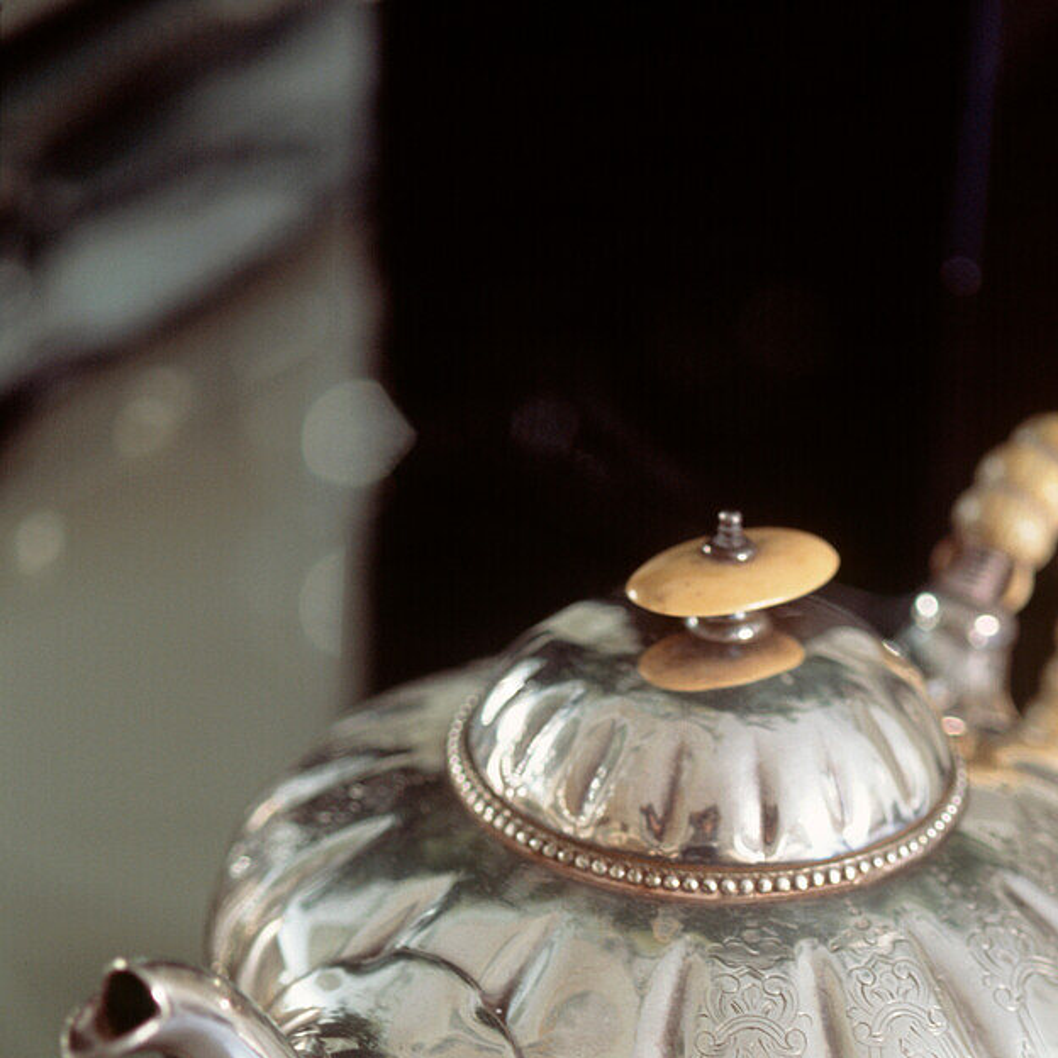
Which sits in front relative to the camera, the teapot lid or the spot at column 241, row 670?
A. the spot at column 241, row 670
B. the teapot lid
B.
Range to the spot at column 138, row 757?
A. 1981 mm
B. 1263 mm
C. 805 mm
C.
How far away does the spot at column 463, row 536 sit from the point where this was shot?
A. 1716 mm
B. 926 mm
C. 499 mm
D. 269 mm
B.
How far is the spot at column 463, row 536 located from the teapot lid at column 712, row 733?
A. 1524 mm
B. 756 mm
C. 375 mm
D. 186 mm
C.
More than 2000 mm between the camera and the spot at column 256, row 614?
A. Yes
B. No
B.
Tell me the distance between the spot at column 256, row 614 and the spot at column 138, row 757.
A. 186 mm
B. 91 mm
B.
